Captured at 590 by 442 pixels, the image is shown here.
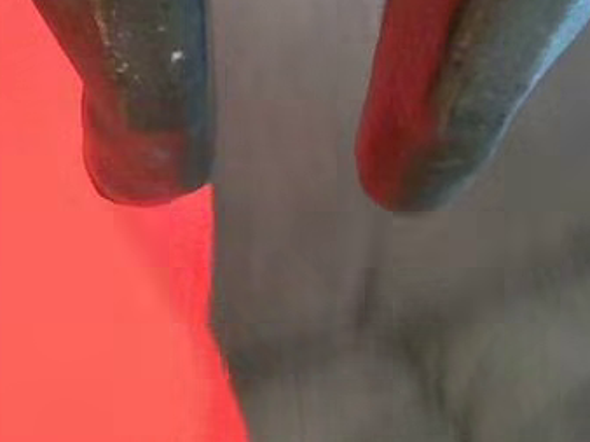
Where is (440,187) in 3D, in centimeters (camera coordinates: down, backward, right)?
(-0.4, -9.5, 1.9)

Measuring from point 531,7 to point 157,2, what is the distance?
0.03 metres

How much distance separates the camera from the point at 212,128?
0.08 meters

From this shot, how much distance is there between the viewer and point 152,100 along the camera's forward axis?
0.07 m

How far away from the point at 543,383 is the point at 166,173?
59.5 cm

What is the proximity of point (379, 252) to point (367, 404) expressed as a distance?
0.417ft

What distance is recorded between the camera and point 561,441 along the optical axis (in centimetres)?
58.9

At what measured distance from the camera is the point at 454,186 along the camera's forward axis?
0.10 meters

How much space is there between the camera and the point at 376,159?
0.09 m

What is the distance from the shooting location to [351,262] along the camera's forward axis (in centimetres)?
59.1

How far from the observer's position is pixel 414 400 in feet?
1.96

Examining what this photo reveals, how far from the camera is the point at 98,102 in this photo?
7.0cm

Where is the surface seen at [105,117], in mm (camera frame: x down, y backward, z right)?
(-11, -72, -20)

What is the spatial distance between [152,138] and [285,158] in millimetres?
397

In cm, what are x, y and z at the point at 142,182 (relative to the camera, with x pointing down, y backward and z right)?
(-0.5, -8.4, -1.9)

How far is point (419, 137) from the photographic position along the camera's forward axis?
8.2 cm
